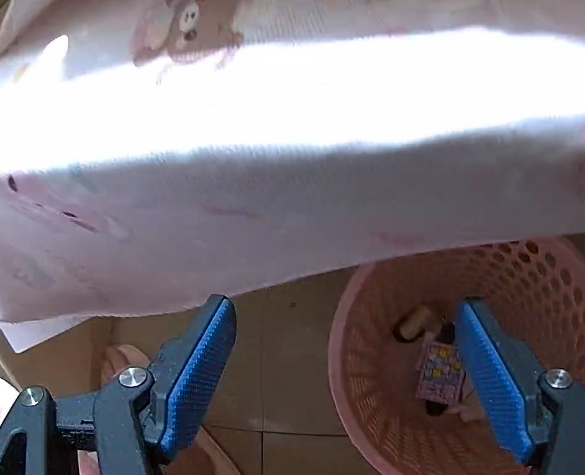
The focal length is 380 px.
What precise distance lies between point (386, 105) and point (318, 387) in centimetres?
44.0

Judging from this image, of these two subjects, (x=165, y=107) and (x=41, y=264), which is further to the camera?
(x=41, y=264)

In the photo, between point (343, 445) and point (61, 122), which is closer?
point (61, 122)

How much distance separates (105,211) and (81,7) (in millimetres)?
135

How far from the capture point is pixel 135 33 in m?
0.134

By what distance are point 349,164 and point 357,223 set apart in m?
0.024

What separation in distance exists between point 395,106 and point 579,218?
0.073 metres

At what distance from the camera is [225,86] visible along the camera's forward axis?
0.358 ft

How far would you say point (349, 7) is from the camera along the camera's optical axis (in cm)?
11.5

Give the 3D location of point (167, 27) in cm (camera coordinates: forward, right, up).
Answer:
(13.0, -5.3, 8.1)

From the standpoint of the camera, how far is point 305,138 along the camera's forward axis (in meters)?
0.096

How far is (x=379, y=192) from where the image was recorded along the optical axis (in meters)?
0.101

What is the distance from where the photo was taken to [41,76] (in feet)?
0.460

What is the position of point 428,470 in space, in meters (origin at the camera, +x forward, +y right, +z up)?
(0.253, 0.101, -0.192)

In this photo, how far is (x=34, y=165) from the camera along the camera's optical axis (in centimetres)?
11.6

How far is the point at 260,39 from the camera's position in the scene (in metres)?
0.116

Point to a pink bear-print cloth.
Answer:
(346, 35)

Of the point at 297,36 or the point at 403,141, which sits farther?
the point at 297,36
